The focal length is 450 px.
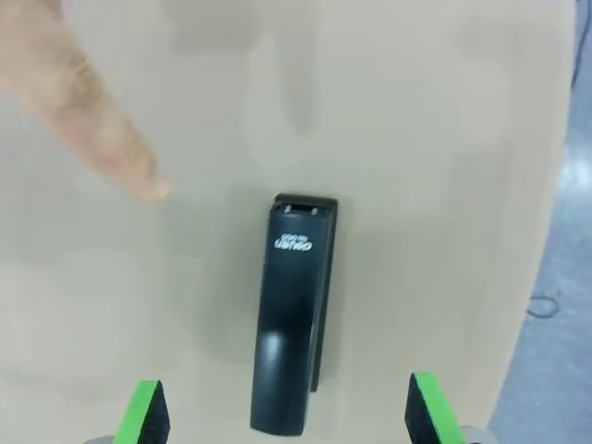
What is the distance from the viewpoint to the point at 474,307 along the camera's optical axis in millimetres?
238

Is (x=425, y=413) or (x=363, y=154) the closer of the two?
(x=425, y=413)

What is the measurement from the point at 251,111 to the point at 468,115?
109mm

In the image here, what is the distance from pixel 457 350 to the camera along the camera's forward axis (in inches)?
9.70

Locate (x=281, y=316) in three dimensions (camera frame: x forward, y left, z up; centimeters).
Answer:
(20.4, 0.6, -4.3)

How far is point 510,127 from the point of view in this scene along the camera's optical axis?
209 millimetres

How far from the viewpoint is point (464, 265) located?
23.2cm

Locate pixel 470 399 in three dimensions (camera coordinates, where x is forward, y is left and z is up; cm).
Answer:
(25.4, -11.1, -11.0)

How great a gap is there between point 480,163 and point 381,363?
128 mm

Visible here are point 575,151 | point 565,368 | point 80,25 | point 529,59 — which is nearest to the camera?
point 529,59

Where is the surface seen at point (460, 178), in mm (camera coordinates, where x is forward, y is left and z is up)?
(220, -84, 23)

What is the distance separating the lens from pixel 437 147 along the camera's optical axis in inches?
8.60

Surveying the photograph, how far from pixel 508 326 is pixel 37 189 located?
0.302 m

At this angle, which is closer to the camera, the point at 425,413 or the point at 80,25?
the point at 425,413

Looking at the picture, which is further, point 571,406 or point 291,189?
point 571,406

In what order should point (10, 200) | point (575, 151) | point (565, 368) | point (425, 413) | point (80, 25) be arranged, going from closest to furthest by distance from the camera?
point (425, 413)
point (80, 25)
point (10, 200)
point (575, 151)
point (565, 368)

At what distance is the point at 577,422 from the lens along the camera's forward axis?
120.7 cm

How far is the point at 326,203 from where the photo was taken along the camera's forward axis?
0.715 ft

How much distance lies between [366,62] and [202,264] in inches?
5.61

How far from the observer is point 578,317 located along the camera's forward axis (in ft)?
3.679

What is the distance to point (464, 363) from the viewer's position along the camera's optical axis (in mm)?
248

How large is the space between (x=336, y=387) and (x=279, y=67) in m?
0.188

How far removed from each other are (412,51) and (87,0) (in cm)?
18.2
